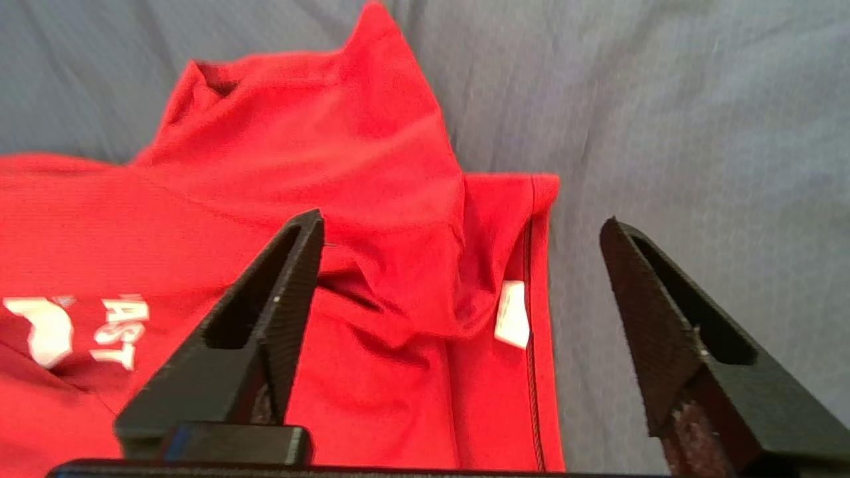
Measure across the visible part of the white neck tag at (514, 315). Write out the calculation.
Real size: about 3.0 cm
Opposite edges: (510, 345), (519, 281)
Size in pixels = sqrt((519 - 510)^2 + (345 - 281)^2) = 65 px
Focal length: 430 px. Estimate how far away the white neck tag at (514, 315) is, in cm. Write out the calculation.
Distance = focal length * real size / size in pixels = 430 * 3.0 / 65 = 19.8 cm
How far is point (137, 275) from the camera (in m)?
0.233
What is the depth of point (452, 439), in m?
0.195
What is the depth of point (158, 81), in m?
0.290
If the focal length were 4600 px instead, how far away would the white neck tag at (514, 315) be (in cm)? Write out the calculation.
Distance = focal length * real size / size in pixels = 4600 * 3.0 / 65 = 212.3 cm
